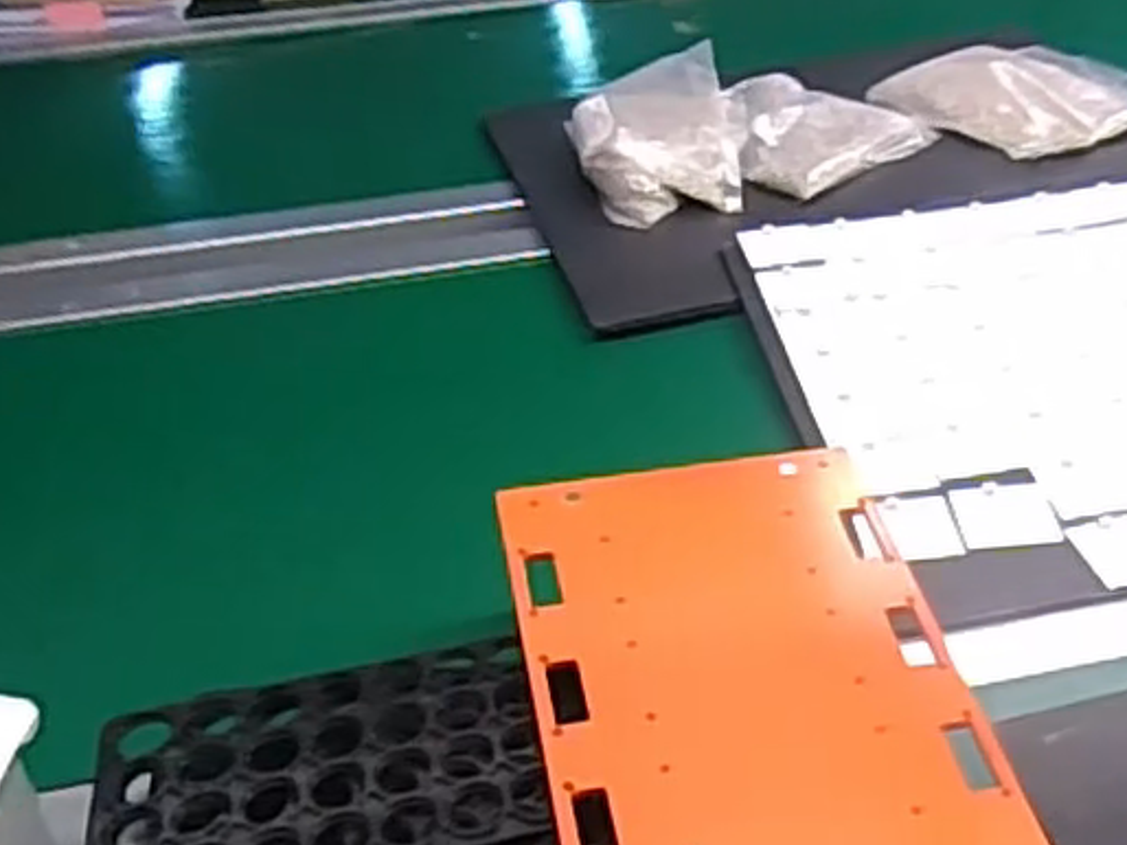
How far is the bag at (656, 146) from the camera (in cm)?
99.6
